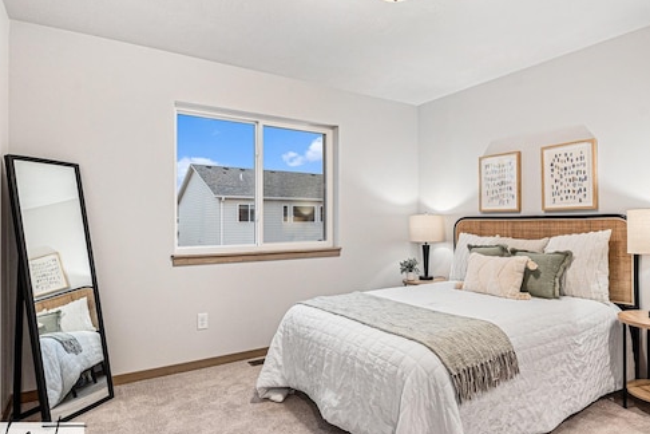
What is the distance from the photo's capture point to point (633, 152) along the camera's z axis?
291 cm

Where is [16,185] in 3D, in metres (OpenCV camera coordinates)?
(-1.81, -0.18, 2.66)

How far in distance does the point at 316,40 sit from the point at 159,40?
113 centimetres

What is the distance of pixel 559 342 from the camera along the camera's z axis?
232 centimetres

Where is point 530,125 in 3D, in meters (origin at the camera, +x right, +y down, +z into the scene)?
(1.75, -0.78, 3.60)

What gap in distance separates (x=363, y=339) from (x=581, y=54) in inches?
109

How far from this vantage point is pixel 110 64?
10.5 ft

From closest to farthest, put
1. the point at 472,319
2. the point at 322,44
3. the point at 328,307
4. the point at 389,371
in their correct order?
the point at 389,371 → the point at 472,319 → the point at 328,307 → the point at 322,44

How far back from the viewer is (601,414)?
248cm

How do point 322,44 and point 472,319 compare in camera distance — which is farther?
point 322,44

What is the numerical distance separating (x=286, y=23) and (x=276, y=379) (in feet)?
7.64

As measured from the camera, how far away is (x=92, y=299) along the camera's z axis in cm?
294

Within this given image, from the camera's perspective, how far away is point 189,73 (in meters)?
3.50

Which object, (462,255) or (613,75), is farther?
(462,255)

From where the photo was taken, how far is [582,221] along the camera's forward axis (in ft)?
10.4

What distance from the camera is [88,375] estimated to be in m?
2.82

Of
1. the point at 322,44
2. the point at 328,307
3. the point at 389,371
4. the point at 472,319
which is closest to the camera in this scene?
the point at 389,371

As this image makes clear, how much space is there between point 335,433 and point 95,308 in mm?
1775

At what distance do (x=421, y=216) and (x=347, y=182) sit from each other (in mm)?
842

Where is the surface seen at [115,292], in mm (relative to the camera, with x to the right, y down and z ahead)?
(-1492, 544, 3186)

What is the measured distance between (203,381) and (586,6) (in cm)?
357

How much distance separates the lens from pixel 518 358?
6.96ft

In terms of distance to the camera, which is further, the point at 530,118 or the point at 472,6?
the point at 530,118
